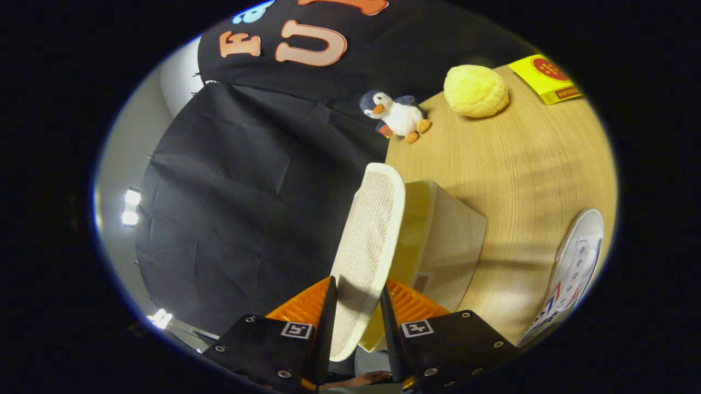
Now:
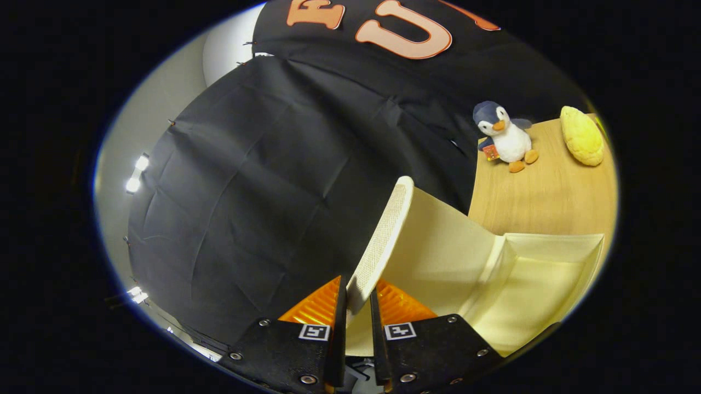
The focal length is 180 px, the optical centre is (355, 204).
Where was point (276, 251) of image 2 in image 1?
[251, 241]
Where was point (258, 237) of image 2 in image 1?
[236, 232]
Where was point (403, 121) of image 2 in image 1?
[334, 119]
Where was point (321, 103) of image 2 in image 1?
[264, 119]
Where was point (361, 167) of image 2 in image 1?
[302, 164]
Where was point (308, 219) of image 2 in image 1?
[268, 212]
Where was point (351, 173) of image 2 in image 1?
[295, 170]
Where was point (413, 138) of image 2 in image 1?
[344, 131]
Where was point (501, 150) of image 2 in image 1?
[392, 127]
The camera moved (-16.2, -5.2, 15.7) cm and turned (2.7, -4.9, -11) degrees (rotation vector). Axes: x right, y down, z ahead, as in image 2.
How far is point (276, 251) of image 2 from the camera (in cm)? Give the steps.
Same point in image 1: (251, 241)
Lens distortion: too large to triangulate
Depth: about 57.4 cm
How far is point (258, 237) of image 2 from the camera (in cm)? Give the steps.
Same point in image 1: (236, 232)
Lens distortion: too large to triangulate
Depth: about 56.2 cm
